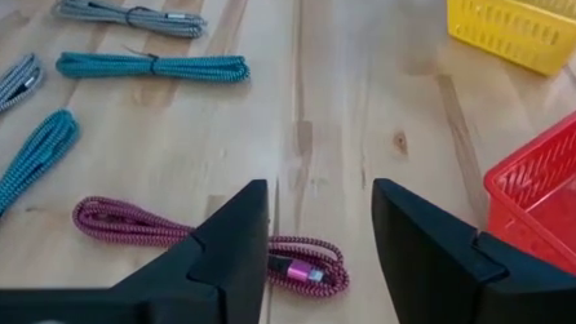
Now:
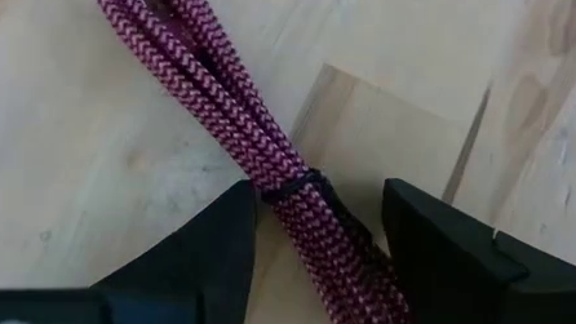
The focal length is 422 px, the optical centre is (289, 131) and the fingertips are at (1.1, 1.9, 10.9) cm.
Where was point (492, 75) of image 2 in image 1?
[276, 173]
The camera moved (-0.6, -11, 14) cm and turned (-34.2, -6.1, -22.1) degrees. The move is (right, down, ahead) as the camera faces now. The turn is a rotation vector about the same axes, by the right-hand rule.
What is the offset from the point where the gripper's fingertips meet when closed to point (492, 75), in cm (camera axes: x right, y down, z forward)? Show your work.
Match in image 1: (276, 173)
Lens distortion: small
Without the rotation = (276, 173) rotated by (34.2, 6.1, 22.1) degrees = (360, -91)
Disparity in y = -91 - 75 = -166 px
Pixels from centre = -91 - 131 = -222 px
Depth = (focal length * move down - pixels from centre * move ahead) / disparity = (422 * (-11) - (-222) * 14) / (-166) = (-4642 - (-3108)) / (-166) = -1534 / (-166) = 9.2 cm
Right of the camera = (x - centre x) * depth / focal length = (492 - 289) * 9.2 / 422 = 4.4 cm
Down from the camera = (y - centre y) * depth / focal length = (75 - 131) * 9.2 / 422 = -1.2 cm
Offset = (right, down, depth) - fingertips = (4.4, -1.2, 9.2) - (1.1, 1.9, 10.9) = (3.3, -3.1, -1.7) cm
Between the fingers? no
